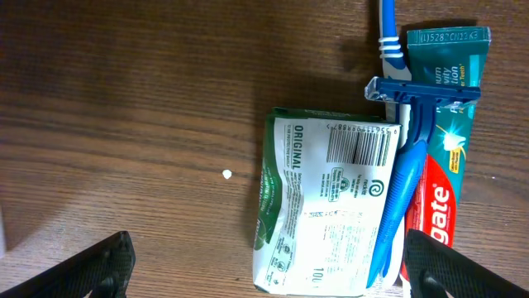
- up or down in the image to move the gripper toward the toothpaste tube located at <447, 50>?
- Up.
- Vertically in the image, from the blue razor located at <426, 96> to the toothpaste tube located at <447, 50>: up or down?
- Up.
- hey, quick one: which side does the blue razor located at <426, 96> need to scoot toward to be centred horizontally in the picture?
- Left.
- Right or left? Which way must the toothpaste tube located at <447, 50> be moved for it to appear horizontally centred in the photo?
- Left.
